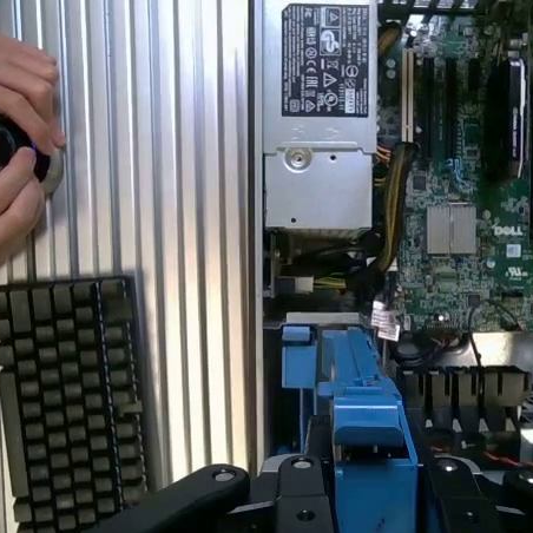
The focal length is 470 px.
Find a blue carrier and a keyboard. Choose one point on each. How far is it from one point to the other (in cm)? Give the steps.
Blue carrier: pixel (364, 435), depth: about 11.7 cm
Keyboard: pixel (64, 400), depth: about 41.3 cm
Difference in the image plane: about 25.4 cm
Depth difference = 41.3 - 11.7 = 29.6 cm
Total distance = sqrt(difference in the image plane^2 + depth difference^2) = sqrt(25.4^2 + 29.6^2) = 39.0 cm
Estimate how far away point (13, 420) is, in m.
0.411
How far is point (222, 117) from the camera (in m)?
0.436
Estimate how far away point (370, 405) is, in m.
0.127
